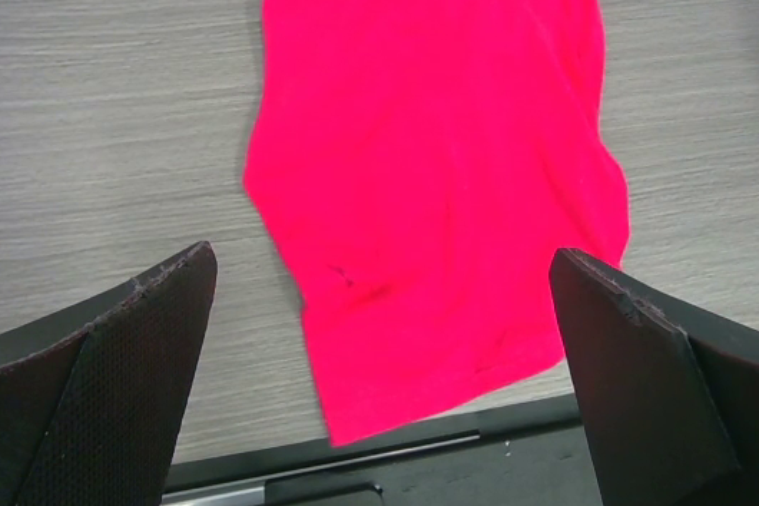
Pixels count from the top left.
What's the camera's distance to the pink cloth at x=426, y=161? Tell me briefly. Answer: 37.2 centimeters or so.
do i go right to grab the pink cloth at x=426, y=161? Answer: yes
